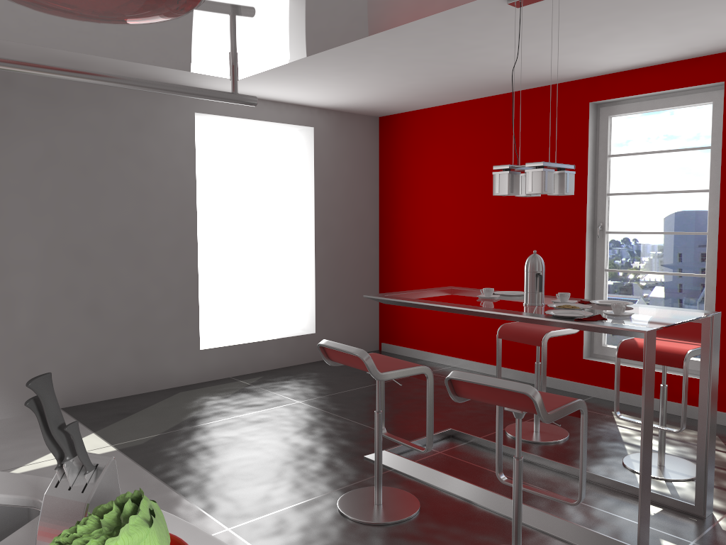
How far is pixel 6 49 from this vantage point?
4.22m

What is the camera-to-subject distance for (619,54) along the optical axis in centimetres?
440

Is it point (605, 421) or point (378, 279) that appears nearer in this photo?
point (605, 421)

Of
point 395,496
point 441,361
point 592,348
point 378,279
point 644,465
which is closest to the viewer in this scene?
point 644,465

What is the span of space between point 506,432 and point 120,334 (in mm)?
3160

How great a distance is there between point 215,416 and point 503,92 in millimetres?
3703

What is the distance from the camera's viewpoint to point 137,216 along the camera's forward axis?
5218 millimetres

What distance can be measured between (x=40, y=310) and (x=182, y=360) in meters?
1.26

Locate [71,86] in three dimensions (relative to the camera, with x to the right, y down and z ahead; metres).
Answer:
(-2.23, -1.42, 4.82)

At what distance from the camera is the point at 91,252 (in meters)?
4.99

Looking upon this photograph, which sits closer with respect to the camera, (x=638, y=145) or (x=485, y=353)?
(x=638, y=145)

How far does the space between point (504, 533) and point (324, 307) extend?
3.91 meters

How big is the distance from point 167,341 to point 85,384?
2.43 ft

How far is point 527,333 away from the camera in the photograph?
410 centimetres

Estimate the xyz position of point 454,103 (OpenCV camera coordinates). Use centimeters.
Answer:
(89, -164, 614)

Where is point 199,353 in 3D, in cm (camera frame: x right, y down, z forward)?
(-147, 72, 566)

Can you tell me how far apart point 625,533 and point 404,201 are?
14.3ft

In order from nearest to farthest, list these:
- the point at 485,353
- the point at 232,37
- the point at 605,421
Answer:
the point at 232,37 → the point at 605,421 → the point at 485,353

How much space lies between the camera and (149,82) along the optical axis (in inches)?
28.0

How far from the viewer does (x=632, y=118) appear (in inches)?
195

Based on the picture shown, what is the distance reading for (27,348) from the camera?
4.72 meters

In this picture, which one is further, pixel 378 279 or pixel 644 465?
pixel 378 279

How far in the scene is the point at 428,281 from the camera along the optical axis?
6.51 m
